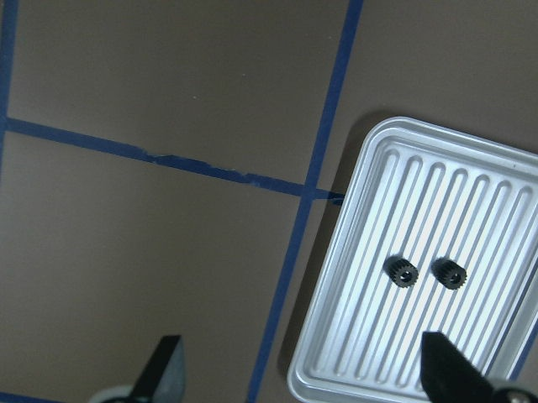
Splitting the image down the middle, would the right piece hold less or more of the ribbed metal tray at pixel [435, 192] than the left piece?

More.

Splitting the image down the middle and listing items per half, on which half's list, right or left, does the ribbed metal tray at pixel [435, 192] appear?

Right.

